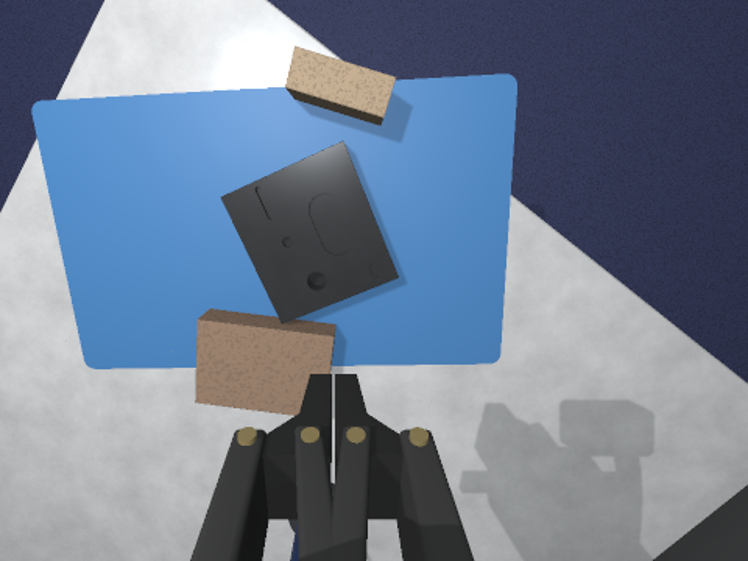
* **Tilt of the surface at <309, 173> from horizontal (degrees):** 0
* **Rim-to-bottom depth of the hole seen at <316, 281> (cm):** 2.3
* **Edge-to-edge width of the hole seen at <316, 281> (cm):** 2.2
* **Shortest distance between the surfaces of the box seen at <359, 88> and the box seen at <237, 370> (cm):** 23.3
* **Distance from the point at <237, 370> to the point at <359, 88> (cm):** 32.9
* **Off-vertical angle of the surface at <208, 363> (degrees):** 90
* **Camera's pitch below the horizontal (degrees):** 76
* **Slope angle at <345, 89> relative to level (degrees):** 0
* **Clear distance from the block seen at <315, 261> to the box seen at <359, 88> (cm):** 2.8
